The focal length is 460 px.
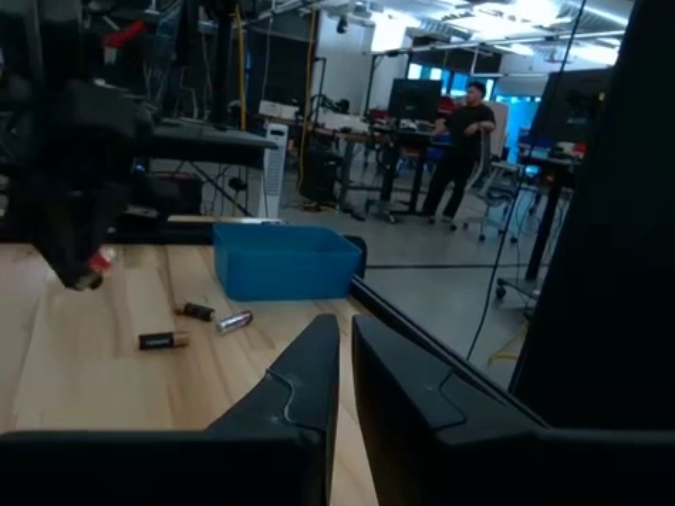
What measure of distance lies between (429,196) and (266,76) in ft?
7.14

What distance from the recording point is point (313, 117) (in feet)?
17.11

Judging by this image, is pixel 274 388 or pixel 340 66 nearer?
pixel 274 388

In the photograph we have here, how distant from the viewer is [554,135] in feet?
9.81

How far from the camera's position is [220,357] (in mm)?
441

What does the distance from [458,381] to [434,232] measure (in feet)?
15.78

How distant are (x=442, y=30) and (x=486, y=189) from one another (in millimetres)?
1889

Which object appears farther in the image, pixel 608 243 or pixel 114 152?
pixel 608 243

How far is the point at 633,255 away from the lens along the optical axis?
1.35 metres

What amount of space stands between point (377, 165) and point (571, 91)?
279.9 centimetres

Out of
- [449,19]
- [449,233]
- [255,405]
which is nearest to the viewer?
[255,405]

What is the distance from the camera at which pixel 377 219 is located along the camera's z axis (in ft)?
16.35

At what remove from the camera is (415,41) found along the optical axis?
5321 mm

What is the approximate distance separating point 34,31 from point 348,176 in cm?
500.4

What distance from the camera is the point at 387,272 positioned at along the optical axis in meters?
3.40

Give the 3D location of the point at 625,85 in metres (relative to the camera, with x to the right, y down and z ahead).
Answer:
(0.766, -0.445, 1.293)

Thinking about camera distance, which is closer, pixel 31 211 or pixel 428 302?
pixel 31 211

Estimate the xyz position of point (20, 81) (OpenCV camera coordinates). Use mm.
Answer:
(-235, -127, 321)

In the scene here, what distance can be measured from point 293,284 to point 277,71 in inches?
188.95

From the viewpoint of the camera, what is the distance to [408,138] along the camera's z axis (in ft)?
15.93

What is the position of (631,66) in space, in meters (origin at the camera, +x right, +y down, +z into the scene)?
(0.764, -0.487, 1.266)

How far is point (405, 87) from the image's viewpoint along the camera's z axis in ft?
15.81

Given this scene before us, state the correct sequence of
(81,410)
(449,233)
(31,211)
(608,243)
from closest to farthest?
1. (31,211)
2. (81,410)
3. (608,243)
4. (449,233)
